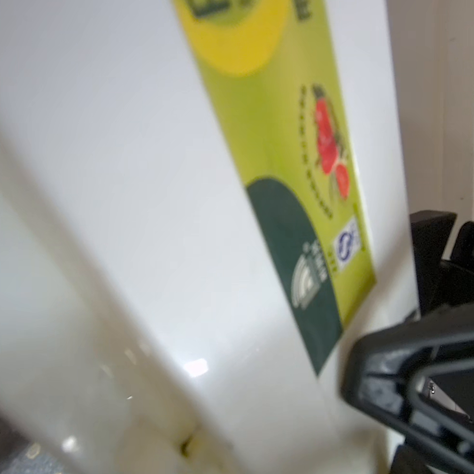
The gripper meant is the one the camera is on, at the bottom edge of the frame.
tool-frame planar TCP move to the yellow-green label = 0.0 centimetres right and 9.8 centimetres up.
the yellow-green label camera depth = 4.9 centimetres.
